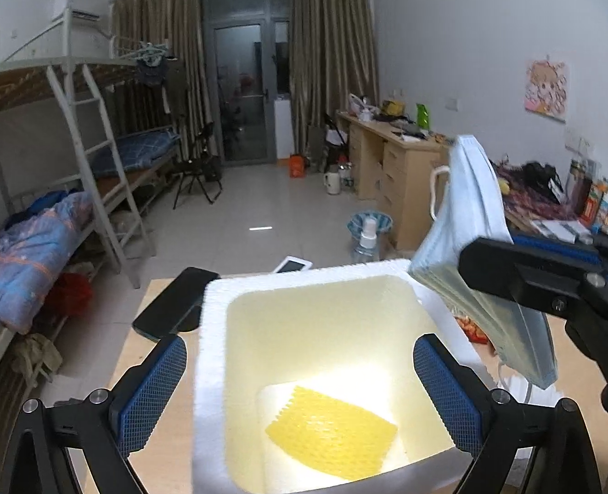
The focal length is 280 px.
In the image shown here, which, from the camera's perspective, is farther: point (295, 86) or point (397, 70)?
point (295, 86)

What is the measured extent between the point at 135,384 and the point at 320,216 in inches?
90.27

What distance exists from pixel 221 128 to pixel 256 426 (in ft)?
12.177

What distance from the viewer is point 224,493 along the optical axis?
8.8 centimetres

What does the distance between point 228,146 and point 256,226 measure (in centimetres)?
183.7

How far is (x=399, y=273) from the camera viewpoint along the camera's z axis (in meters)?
0.224

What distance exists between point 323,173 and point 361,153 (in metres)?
0.775

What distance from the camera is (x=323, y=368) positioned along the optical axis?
258mm

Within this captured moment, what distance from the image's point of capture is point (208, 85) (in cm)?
294.6

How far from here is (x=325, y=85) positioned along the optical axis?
9.967 feet

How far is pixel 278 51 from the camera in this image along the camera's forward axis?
9.574 feet

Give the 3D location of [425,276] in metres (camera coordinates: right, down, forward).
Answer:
(0.051, 0.012, 0.110)

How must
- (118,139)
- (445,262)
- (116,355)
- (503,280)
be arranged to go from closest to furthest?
(503,280), (445,262), (116,355), (118,139)

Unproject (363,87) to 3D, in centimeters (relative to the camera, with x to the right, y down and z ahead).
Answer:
(74.2, -197.3, 304.0)

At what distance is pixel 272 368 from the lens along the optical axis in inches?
9.84

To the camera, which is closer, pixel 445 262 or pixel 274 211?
pixel 445 262

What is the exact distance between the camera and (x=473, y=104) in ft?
4.809
